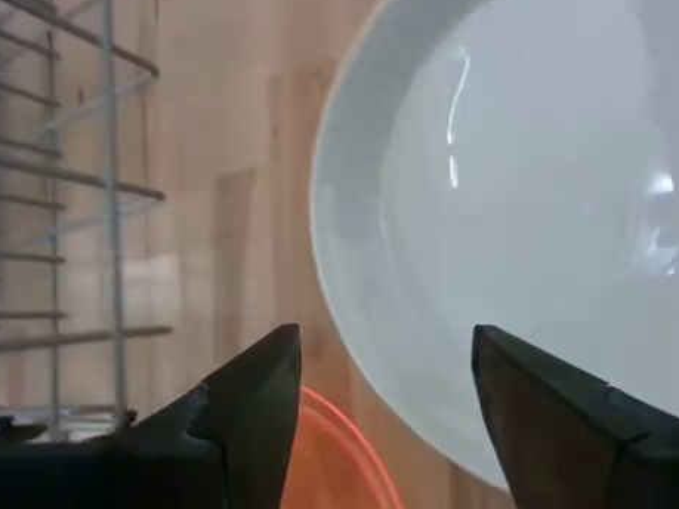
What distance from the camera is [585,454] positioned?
2.54 inches

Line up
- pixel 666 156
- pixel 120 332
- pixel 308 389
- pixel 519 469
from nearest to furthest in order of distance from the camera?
pixel 519 469
pixel 666 156
pixel 308 389
pixel 120 332

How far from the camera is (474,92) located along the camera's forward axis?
0.21 metres

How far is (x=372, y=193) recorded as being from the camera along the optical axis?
226 millimetres

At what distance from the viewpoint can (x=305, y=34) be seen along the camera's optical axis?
9.93 inches

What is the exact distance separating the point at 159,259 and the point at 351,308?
0.14 metres

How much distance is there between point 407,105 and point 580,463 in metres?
0.18

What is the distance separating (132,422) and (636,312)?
279mm

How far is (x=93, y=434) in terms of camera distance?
31.2 cm

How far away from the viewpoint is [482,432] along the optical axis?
0.636ft

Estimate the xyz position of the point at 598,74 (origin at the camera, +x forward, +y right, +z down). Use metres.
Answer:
(0.182, 0.099, -0.069)

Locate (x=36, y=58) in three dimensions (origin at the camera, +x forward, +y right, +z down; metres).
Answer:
(0.382, -0.241, -0.156)

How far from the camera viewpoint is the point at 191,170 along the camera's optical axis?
0.29 meters

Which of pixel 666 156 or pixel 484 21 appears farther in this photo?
pixel 484 21

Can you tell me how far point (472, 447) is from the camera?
0.19m

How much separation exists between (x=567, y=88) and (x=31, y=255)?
0.37m

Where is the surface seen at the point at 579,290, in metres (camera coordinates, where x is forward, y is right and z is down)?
(0.180, 0.091, 0.014)

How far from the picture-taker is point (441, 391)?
0.20 meters

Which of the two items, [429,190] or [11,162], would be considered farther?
[11,162]

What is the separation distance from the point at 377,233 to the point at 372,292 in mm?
28

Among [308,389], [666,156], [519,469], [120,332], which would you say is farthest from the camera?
[120,332]

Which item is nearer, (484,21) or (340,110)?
(484,21)

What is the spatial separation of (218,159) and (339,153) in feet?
0.27
